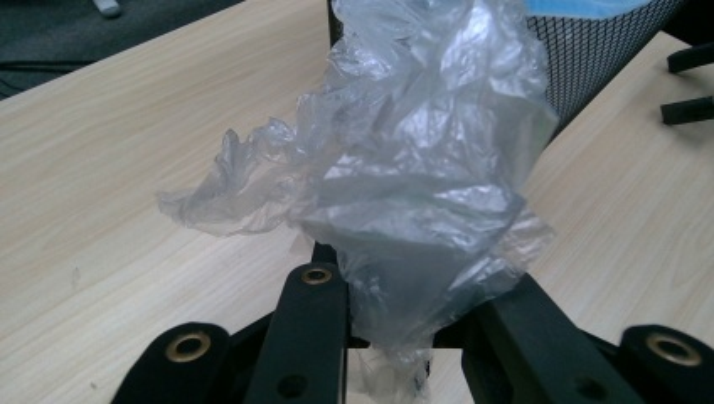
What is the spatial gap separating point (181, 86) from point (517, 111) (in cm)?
38.1

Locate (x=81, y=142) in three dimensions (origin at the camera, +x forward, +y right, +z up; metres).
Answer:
(0.333, -0.253, 0.055)

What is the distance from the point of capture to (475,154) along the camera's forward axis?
0.243ft

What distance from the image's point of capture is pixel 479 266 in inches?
2.70

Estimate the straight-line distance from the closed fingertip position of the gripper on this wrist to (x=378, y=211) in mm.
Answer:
40

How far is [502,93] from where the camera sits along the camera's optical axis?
0.077 meters

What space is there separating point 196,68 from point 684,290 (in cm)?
49.7

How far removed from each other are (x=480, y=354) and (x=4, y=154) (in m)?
0.425

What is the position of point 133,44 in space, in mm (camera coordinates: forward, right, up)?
(1347, -830, 587)

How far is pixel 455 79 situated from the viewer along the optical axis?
7.9cm

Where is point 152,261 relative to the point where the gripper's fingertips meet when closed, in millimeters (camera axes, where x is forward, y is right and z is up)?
(167, -168, -38)

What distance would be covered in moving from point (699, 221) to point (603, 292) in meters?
0.132

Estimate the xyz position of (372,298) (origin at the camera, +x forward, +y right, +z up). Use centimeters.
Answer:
(7.5, 0.3, -2.0)

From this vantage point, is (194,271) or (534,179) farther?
(534,179)

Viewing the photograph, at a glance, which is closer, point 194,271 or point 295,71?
point 194,271

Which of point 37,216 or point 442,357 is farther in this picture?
point 37,216

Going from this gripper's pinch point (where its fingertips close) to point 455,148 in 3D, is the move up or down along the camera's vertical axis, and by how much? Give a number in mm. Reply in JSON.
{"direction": "up", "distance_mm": 18}

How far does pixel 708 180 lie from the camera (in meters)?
0.352

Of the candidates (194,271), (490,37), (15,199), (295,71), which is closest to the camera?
(490,37)

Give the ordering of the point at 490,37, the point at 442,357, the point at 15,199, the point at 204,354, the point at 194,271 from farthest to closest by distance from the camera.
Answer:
the point at 15,199 → the point at 194,271 → the point at 442,357 → the point at 490,37 → the point at 204,354

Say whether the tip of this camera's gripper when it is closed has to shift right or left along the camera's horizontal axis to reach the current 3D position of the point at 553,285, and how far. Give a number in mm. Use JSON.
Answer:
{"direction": "right", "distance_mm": 146}

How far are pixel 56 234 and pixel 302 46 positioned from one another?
300 millimetres

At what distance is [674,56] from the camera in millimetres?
426

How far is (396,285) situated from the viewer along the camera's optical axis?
7.3cm

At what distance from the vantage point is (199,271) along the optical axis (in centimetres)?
27.9

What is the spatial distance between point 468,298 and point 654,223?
1.157 feet

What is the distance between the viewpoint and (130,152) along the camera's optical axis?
1.084 feet
